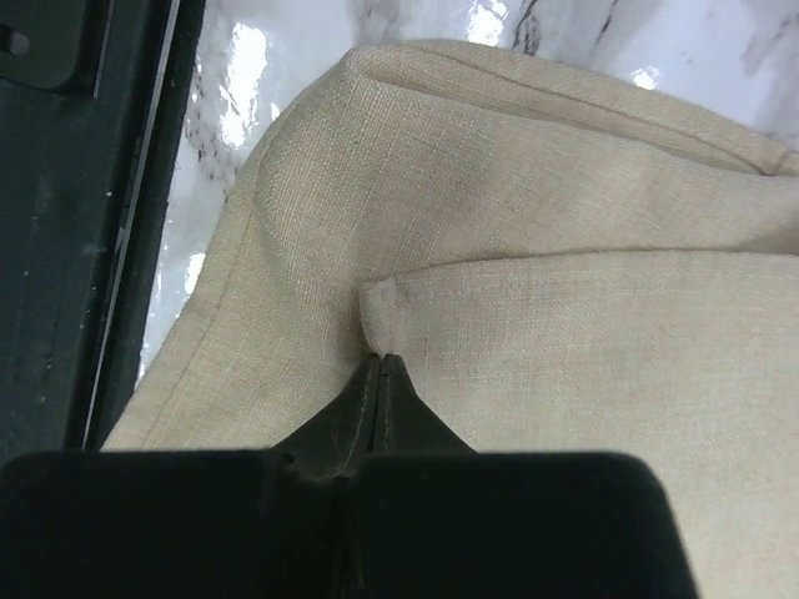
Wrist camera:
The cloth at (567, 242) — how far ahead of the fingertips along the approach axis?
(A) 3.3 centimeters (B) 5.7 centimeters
(A)
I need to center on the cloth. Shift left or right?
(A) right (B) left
(A)
